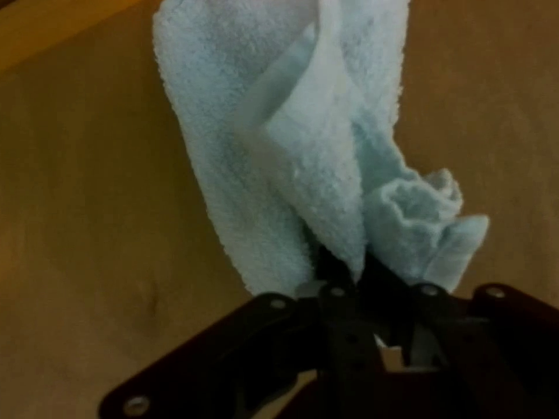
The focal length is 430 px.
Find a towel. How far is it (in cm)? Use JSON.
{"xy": [287, 162], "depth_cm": 14.5}
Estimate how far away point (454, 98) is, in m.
0.171
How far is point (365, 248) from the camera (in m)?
0.154
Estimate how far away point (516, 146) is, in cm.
16.1
